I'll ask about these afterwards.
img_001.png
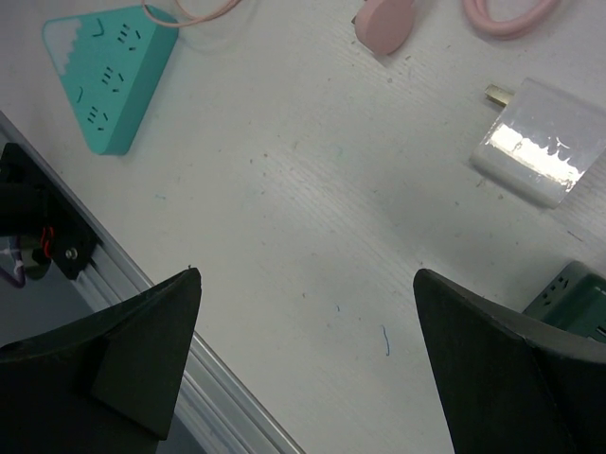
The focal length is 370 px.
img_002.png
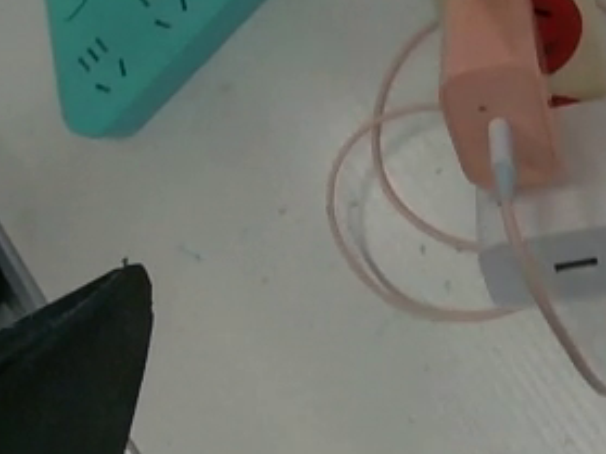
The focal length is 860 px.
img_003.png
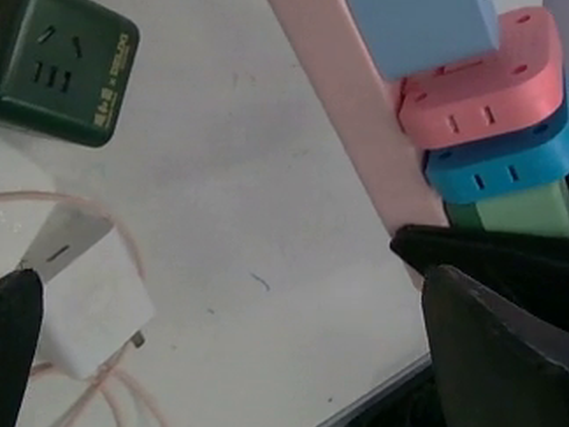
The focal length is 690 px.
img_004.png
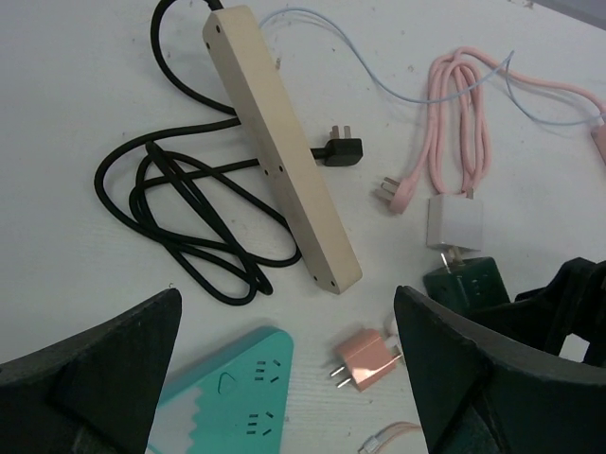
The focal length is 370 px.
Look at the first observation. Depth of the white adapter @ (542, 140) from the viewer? 205 mm
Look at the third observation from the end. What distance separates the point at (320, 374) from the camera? 381 mm
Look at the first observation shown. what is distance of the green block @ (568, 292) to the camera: 190 mm
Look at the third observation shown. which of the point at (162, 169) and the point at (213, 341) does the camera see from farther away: the point at (213, 341)
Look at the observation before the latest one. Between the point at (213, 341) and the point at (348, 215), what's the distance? 148 mm
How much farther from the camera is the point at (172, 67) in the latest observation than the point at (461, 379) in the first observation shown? 245 mm
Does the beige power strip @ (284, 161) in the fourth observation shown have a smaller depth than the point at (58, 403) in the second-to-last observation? yes
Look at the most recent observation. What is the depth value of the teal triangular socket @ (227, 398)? 287 mm
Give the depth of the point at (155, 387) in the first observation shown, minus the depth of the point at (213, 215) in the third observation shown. -305 mm
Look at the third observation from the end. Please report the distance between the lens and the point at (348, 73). 375 mm
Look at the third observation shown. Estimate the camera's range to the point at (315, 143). 472 mm
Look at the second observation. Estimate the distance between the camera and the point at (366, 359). 371 mm
